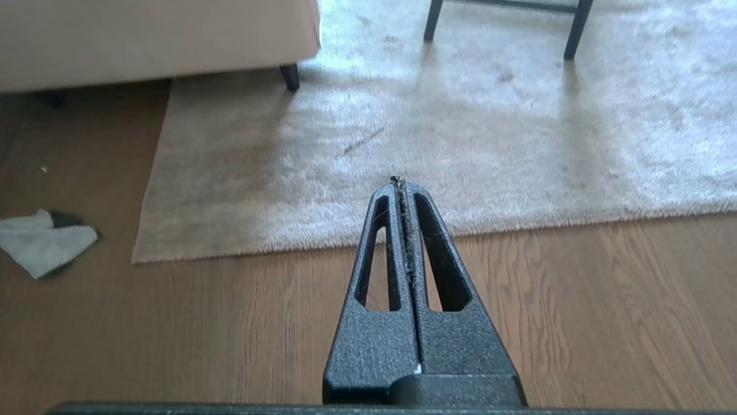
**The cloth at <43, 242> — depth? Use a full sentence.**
The range from the camera to the cloth at <43, 242> is 775 millimeters.

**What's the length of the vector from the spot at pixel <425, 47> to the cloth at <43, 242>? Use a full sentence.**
From the spot at pixel <425, 47> to the cloth at <43, 242> it is 1005 millimeters.

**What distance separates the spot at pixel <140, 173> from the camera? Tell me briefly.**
The depth of the spot at pixel <140, 173> is 887 millimeters.

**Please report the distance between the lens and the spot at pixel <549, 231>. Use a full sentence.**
The distance from the camera to the spot at pixel <549, 231> is 753 millimeters.

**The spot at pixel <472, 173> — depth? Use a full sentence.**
The distance from the camera to the spot at pixel <472, 173> is 821 millimeters.

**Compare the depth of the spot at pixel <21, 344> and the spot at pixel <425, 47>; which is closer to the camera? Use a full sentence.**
The spot at pixel <21, 344> and the spot at pixel <425, 47> differ in depth, and the closer of them is the spot at pixel <21, 344>.

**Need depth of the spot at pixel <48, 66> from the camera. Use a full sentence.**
Seen from the camera, the spot at pixel <48, 66> lies at a depth of 774 millimeters.

